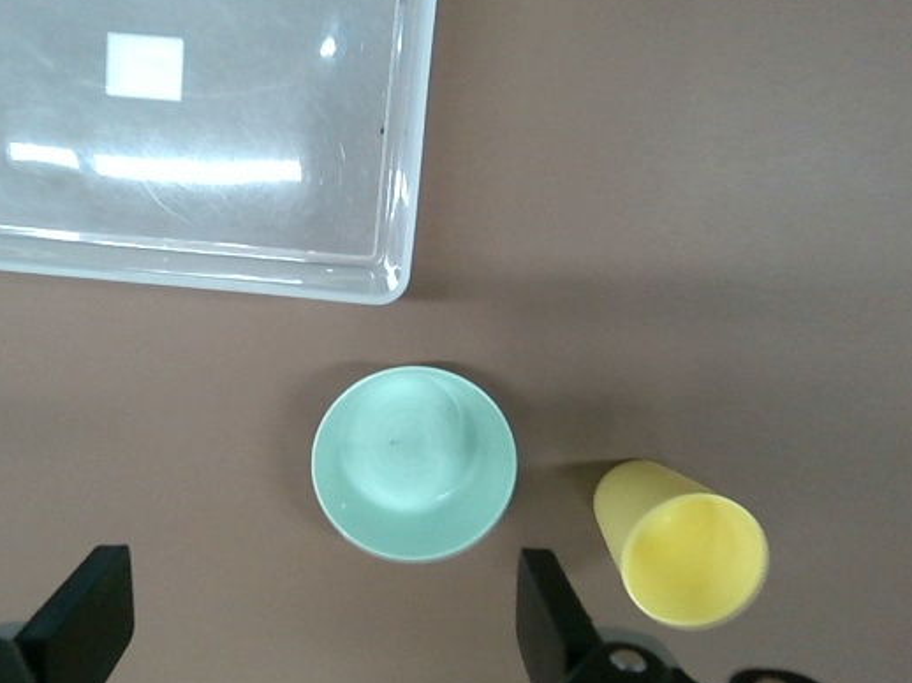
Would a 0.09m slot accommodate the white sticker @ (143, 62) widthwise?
Yes.
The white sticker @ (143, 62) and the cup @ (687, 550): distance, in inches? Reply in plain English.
The Euclidean distance from the white sticker @ (143, 62) to the cup @ (687, 550) measures 17.4in.
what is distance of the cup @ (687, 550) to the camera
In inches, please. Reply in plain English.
The z-distance from the camera to the cup @ (687, 550) is 16.3in.
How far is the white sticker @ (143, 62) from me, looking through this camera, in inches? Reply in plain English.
The white sticker @ (143, 62) has a depth from the camera of 16.0in.
